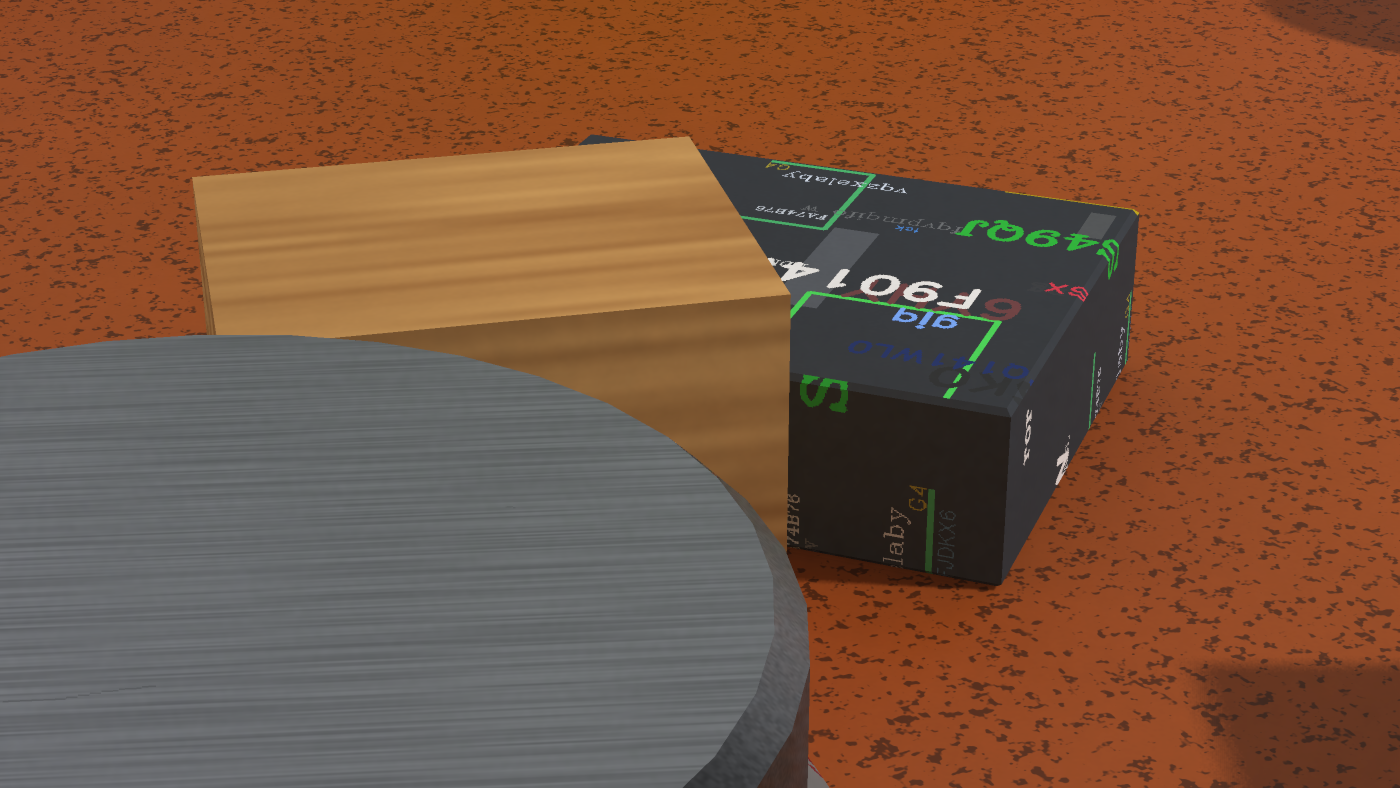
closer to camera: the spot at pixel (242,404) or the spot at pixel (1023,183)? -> spot at pixel (242,404)
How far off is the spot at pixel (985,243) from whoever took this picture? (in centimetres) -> 37.3
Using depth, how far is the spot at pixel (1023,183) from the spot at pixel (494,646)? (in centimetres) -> 33.1
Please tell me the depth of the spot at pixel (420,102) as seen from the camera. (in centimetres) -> 50.1
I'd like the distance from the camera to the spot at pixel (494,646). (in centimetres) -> 14.3
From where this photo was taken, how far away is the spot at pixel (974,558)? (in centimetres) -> 33.5
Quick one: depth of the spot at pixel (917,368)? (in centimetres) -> 33.6
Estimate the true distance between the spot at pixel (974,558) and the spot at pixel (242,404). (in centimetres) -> 17.8
